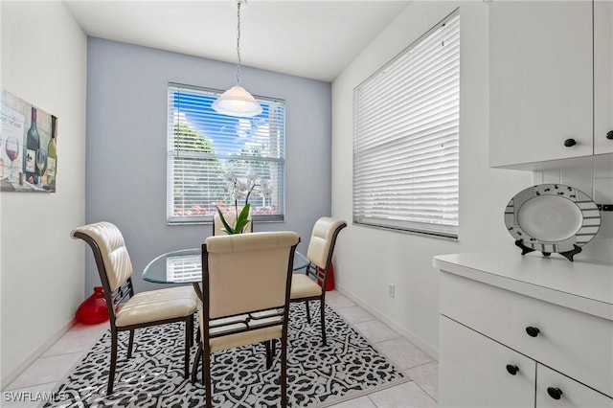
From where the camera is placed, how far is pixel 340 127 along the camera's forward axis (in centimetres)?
351

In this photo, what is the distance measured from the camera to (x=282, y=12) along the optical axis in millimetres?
2381

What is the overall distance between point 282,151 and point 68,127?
2.16 m

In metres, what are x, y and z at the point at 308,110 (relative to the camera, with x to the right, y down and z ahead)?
(0.03, -1.27, 3.64)

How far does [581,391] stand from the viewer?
74cm

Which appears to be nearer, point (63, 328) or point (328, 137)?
point (63, 328)

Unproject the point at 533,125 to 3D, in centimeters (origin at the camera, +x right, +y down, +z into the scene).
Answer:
(95, -33, 112)

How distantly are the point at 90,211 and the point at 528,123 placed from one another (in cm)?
362

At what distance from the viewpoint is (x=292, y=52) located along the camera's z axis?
3016 millimetres

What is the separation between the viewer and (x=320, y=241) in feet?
7.63

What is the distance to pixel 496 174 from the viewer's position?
1.59m

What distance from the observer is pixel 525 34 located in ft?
3.75

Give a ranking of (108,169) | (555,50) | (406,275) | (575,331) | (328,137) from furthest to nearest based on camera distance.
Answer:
(328,137), (108,169), (406,275), (555,50), (575,331)

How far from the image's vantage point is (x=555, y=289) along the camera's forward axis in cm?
79

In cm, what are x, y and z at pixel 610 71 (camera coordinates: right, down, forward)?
(102, -44, 89)

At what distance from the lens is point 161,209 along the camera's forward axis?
3.02 m

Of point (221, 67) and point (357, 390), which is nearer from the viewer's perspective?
point (357, 390)

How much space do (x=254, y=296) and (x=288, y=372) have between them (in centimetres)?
77

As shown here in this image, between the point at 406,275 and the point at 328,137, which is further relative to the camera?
the point at 328,137

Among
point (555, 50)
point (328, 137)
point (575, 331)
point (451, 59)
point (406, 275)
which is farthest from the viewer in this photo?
point (328, 137)

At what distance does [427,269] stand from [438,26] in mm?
1831

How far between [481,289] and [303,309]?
2104 millimetres

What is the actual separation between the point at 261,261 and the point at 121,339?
1741 millimetres
